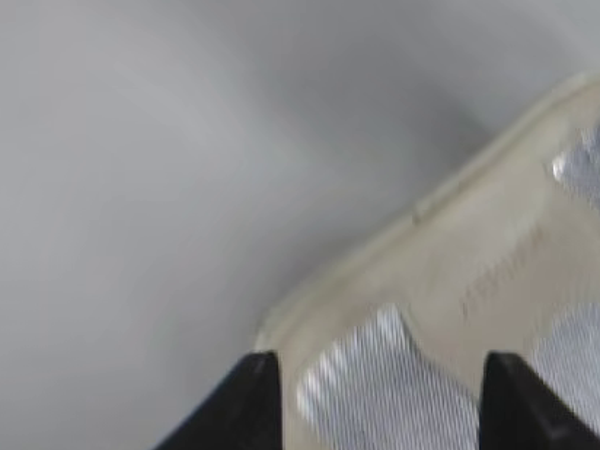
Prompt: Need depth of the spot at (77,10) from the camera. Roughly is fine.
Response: Its depth is about 17 inches.

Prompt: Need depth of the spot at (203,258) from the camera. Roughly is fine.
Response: Its depth is about 15 inches.

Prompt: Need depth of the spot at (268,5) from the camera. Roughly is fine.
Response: Its depth is about 18 inches.

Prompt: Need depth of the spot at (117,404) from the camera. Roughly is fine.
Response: Its depth is about 14 inches.

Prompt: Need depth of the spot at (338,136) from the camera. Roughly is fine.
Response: Its depth is about 16 inches.

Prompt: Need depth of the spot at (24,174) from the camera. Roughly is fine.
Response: Its depth is about 15 inches.

